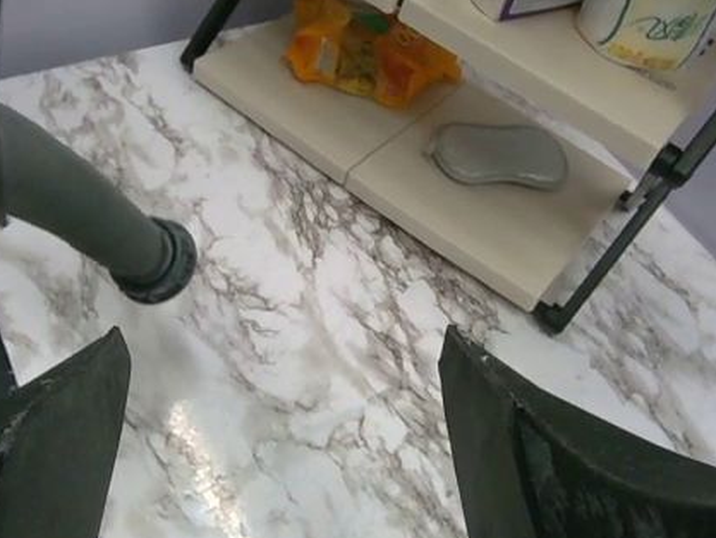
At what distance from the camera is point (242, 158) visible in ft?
2.376

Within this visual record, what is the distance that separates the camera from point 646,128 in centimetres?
49.9

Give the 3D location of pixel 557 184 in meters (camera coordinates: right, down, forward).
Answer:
(0.215, -0.091, 0.747)

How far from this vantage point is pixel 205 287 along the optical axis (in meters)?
0.621

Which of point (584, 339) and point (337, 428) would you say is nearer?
point (337, 428)

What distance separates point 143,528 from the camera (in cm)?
48.9

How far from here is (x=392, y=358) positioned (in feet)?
2.029

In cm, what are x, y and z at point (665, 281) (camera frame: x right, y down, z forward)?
(32.8, 1.3, 74.4)

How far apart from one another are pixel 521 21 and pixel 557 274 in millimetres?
243

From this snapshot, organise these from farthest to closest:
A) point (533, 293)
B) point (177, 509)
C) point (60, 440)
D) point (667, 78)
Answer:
point (533, 293) > point (667, 78) > point (177, 509) > point (60, 440)

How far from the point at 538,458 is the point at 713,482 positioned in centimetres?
2.1

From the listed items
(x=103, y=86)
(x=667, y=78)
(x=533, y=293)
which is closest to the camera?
(x=667, y=78)

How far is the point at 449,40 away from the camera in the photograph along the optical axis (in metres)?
0.540

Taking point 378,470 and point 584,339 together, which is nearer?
point 378,470

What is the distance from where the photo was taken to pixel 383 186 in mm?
703

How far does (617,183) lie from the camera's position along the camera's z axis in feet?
2.561

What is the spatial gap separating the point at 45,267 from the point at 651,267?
0.623m

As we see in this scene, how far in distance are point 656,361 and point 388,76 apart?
408 millimetres

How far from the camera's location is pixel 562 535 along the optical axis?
8.2 centimetres

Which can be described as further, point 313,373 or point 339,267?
point 339,267

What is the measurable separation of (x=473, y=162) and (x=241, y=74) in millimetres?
280

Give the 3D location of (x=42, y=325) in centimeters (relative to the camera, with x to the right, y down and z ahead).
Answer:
(-27.4, 4.9, 56.5)

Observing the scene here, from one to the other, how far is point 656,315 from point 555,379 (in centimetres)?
15.3
